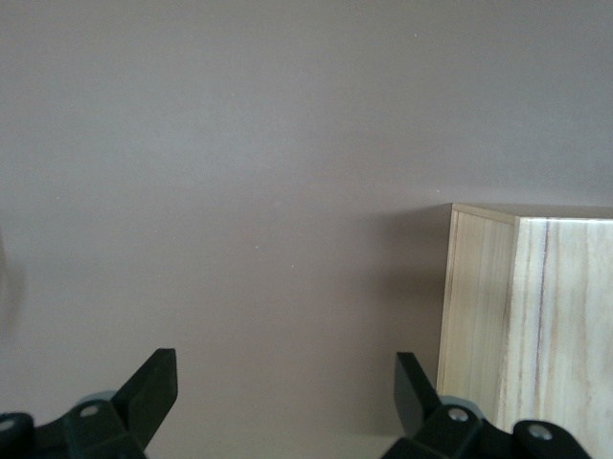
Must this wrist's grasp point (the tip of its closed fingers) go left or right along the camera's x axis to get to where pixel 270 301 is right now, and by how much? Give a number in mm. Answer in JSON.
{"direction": "left", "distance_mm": 55}

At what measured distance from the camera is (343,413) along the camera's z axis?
640 mm

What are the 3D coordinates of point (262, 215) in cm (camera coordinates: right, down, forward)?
(-7.5, -2.9, 60.1)

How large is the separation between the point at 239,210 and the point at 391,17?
374 millimetres

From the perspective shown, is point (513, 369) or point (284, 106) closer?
point (513, 369)

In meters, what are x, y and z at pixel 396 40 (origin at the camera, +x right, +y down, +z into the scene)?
(0.130, -0.291, 0.555)

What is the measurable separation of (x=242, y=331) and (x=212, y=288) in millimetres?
90

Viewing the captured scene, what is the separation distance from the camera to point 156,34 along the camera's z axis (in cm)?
57.0

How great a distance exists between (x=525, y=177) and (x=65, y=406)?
34.61 inches

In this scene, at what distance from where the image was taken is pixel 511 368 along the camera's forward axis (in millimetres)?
394

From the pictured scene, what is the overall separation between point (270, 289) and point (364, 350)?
0.188 metres

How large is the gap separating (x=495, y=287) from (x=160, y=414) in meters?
0.394

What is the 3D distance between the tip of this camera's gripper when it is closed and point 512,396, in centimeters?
34.9

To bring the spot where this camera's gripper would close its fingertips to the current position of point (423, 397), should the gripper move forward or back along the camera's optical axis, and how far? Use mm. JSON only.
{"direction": "back", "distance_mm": 48}

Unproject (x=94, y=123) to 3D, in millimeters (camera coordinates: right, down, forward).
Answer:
(-347, -178, 594)

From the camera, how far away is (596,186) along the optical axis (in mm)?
568

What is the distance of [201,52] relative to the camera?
571 millimetres

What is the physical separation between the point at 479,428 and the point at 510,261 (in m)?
0.333

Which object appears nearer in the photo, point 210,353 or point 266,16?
point 266,16

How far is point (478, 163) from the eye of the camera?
1.879 ft

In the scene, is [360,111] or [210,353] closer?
[360,111]

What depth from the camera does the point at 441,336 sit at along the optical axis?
61.2cm

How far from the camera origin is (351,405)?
0.638 meters

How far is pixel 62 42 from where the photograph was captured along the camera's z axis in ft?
1.899

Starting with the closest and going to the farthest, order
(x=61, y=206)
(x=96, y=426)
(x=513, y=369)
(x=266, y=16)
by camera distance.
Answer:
(x=96, y=426) < (x=513, y=369) < (x=266, y=16) < (x=61, y=206)

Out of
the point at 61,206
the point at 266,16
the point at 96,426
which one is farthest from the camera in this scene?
the point at 61,206

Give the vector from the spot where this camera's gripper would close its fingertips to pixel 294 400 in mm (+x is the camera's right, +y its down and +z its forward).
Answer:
(-16, 227, 478)
